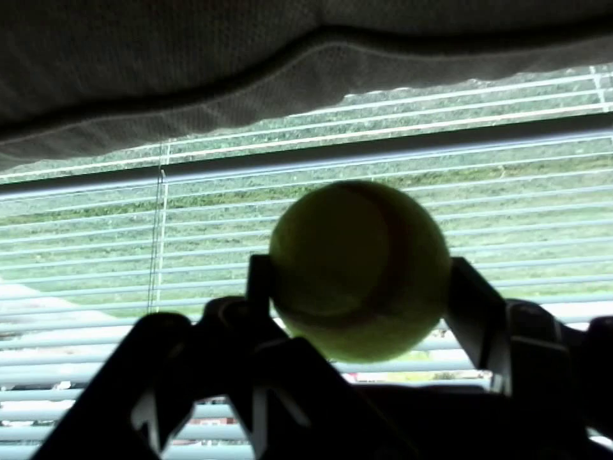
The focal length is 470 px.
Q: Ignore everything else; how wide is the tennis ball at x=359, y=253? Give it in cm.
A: Approx. 5.4 centimetres.
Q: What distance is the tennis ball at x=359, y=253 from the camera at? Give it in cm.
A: Approx. 13.5 centimetres.
